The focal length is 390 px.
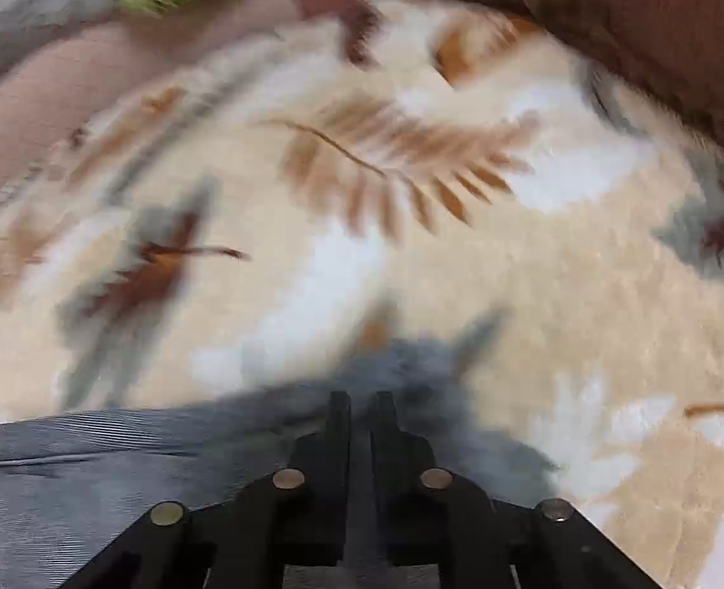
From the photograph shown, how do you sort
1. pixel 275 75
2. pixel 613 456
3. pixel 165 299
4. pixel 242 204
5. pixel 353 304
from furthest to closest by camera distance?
1. pixel 275 75
2. pixel 242 204
3. pixel 165 299
4. pixel 353 304
5. pixel 613 456

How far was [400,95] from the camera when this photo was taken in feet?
0.897

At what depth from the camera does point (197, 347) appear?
0.609 ft

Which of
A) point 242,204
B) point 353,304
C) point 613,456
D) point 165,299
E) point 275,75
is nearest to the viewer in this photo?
point 613,456

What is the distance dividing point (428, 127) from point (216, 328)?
184mm

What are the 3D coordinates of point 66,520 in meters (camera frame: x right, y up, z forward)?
(-0.138, -0.106, 0.122)

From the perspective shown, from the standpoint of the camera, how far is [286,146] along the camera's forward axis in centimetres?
25.9

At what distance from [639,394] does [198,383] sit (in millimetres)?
198

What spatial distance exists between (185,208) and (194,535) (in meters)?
0.232

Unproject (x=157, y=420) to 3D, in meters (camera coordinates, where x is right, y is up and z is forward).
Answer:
(-0.095, -0.058, 0.158)

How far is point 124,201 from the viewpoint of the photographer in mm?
273

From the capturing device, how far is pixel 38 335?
0.217 m

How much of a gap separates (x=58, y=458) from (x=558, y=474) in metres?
0.229

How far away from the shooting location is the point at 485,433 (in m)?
0.136

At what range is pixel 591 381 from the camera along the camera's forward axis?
137 mm

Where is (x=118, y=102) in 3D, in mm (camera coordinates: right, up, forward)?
(-338, 269, 422)

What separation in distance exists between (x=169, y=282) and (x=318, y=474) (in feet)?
0.578

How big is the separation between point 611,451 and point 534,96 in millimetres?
244

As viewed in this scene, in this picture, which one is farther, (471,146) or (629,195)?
(471,146)

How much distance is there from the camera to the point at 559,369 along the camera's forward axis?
0.143m

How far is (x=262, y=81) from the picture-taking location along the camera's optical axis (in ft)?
1.098

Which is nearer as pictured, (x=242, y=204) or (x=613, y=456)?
(x=613, y=456)

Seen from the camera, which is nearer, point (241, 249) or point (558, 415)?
point (558, 415)
